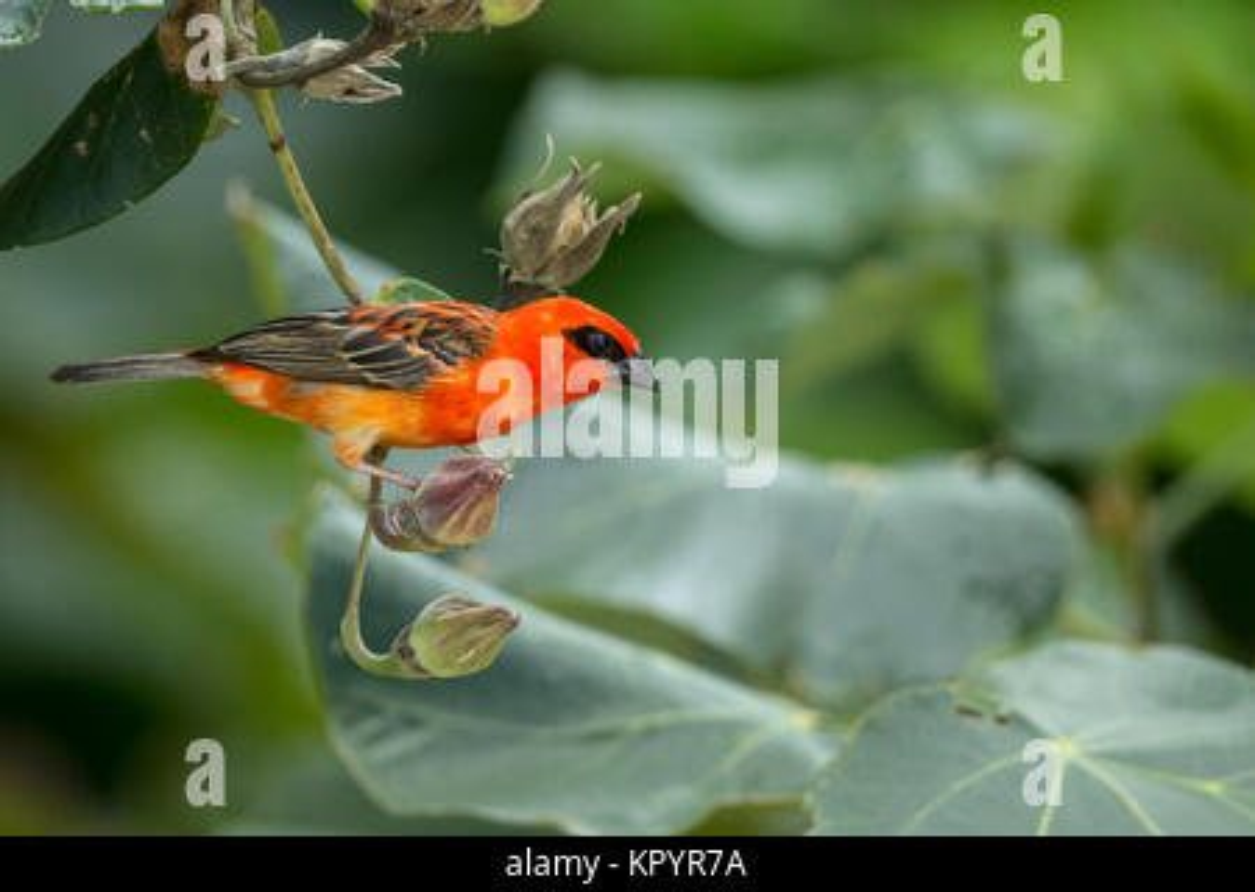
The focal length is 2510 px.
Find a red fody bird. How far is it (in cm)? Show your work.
Pixel: (394, 369)
Opposite edges: (54, 380), (640, 358)
Apparent span = sqrt((640 - 54)^2 + (380 - 358)^2) = 586 px
Real span ≈ 12.2 cm
Distance = focal length * real span / apparent span = 2510 * 12.2 / 586 = 52.3 cm
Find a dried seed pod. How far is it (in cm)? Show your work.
Pixel: (559, 232)
Opposite edges: (503, 277), (637, 193)
Apparent span = sqrt((637 - 503)^2 + (277 - 193)^2) = 158 px
Real span ≈ 3.3 cm
Distance = focal length * real span / apparent span = 2510 * 3.3 / 158 = 52.4 cm
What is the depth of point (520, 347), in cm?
51.8
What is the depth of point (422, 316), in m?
0.523
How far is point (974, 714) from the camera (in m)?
0.774
